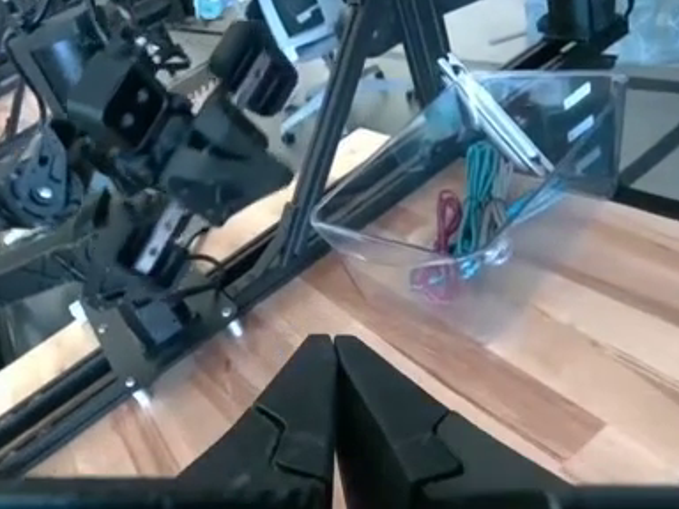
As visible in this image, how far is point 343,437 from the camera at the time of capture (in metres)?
0.089

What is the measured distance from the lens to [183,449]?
441 millimetres

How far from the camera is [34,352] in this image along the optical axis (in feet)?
1.975

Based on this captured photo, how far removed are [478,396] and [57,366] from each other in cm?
42.2

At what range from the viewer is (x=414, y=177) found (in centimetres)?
62.0

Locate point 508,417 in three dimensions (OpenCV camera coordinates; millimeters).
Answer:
(109, 107, 381)

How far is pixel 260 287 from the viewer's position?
563mm

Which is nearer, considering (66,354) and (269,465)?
(269,465)

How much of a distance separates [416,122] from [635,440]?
366 millimetres

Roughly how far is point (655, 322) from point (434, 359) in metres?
0.150

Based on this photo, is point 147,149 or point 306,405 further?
point 147,149

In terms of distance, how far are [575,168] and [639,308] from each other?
0.170 meters

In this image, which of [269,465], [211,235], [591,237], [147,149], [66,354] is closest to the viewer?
[269,465]

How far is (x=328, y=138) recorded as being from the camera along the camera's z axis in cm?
53.7

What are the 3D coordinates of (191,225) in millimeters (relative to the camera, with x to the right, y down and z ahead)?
(-99, -19, 377)

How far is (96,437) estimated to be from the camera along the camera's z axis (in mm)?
481

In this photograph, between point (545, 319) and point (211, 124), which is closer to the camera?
point (211, 124)

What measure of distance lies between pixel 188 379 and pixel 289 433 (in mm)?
466

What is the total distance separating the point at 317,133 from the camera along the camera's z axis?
53.3 centimetres

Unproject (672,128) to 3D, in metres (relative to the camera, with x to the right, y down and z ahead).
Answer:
(0.985, -0.374, 1.810)

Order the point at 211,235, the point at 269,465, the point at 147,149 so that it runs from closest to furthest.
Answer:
the point at 269,465
the point at 147,149
the point at 211,235

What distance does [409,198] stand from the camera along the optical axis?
0.617 meters

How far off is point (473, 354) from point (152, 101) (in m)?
0.285
